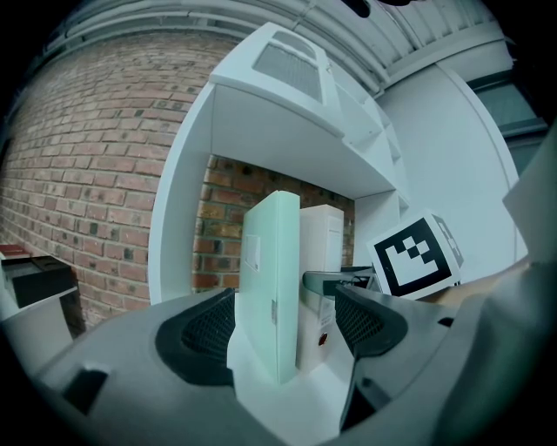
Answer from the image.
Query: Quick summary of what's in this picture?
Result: A gripper reaches toward a pale green binder or file box and a whitish one standing in a shelf unit against a brick wall, with a black-and-white marker cube to the right.
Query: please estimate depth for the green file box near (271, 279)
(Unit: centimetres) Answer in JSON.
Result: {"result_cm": 16.8}
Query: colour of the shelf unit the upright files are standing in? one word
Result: White
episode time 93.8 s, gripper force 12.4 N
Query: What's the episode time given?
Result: The episode time is 93.8 s.
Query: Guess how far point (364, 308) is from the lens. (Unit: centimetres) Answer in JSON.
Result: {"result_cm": 5.3}
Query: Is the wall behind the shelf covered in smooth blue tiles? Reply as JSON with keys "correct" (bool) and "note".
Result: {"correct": false, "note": "The wall is reddish-brown brick, not smooth blue tile."}
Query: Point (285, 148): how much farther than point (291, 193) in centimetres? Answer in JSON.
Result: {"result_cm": 15.4}
